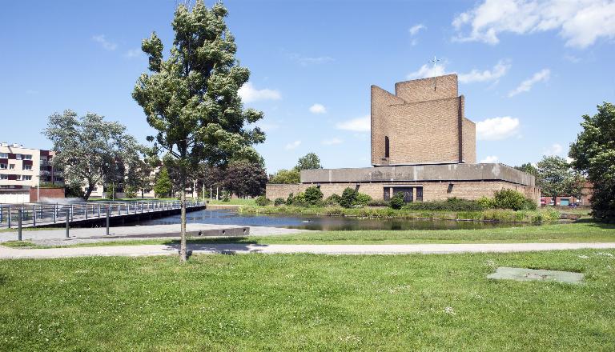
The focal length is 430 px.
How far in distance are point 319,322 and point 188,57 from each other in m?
9.09

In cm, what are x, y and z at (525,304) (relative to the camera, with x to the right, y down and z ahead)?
(391, 230, 774)

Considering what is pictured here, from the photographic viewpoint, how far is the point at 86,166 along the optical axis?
64.4 meters

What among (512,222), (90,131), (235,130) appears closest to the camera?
(235,130)

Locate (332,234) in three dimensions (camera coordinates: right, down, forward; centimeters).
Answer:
(129, 296, 2203)

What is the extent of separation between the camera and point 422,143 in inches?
2430

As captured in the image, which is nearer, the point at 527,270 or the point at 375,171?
the point at 527,270

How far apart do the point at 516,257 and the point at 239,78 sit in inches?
392

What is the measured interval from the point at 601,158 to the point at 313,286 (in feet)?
77.0

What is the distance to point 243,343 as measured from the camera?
6023mm

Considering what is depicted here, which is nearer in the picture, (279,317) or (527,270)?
(279,317)

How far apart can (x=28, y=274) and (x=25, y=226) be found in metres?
16.4

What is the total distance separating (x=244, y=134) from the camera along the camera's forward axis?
13.8m

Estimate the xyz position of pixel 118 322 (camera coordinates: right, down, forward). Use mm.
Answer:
(-2987, 2327, 6848)

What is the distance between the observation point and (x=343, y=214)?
176ft

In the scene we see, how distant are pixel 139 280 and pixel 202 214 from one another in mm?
48937

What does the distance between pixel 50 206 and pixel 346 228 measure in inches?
812

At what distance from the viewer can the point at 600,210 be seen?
30531 mm

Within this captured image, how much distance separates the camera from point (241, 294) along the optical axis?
8477mm

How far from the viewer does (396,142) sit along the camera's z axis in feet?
209

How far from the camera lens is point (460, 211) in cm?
4834

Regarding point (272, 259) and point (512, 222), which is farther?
point (512, 222)

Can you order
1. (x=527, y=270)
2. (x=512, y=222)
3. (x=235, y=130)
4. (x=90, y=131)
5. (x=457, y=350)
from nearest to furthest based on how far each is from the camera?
(x=457, y=350) → (x=527, y=270) → (x=235, y=130) → (x=512, y=222) → (x=90, y=131)
